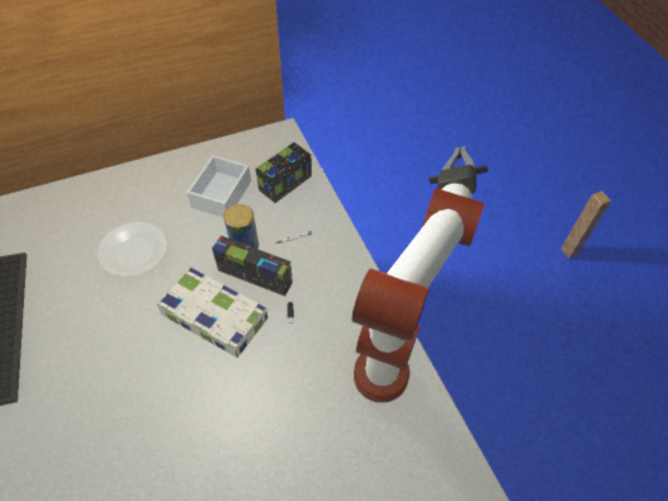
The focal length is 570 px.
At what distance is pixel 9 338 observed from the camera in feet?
4.020

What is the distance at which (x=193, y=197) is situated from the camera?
4.620ft

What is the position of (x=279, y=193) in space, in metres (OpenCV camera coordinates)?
(-0.134, -0.142, 1.444)

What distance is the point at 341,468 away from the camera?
3.567 ft

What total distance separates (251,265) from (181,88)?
23.38 inches

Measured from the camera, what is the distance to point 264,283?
1295 mm

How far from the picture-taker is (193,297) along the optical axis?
1247mm

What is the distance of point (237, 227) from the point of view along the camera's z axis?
1.268m

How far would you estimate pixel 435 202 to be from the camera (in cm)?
103.4

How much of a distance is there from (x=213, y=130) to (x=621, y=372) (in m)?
1.698

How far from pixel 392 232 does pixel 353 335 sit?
1.267 meters

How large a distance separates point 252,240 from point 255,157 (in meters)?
0.315

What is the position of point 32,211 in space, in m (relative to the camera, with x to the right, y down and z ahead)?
(-0.720, -0.094, 1.437)

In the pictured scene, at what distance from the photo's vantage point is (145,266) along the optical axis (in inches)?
52.47

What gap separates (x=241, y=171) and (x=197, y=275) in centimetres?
32.8

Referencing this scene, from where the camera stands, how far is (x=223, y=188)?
58.35 inches

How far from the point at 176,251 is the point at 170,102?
1.485 feet

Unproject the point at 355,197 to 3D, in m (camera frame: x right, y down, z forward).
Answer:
(0.098, -0.239, 2.583)
